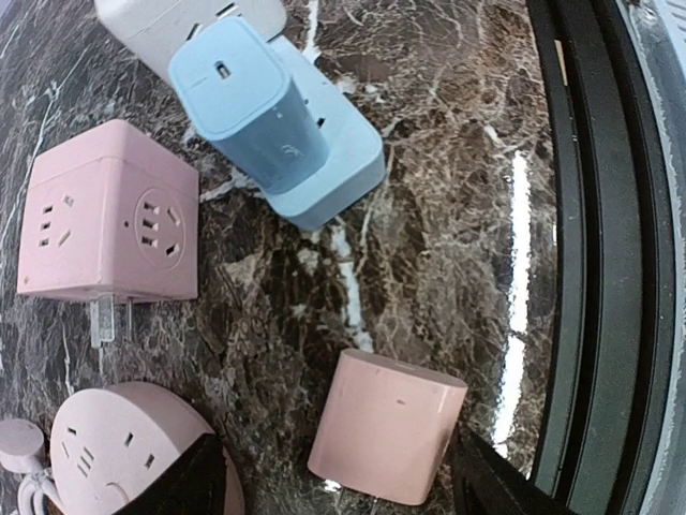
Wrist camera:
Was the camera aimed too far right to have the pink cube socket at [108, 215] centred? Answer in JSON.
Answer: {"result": "yes"}
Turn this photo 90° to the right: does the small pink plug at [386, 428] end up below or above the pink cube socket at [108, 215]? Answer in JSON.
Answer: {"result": "below"}
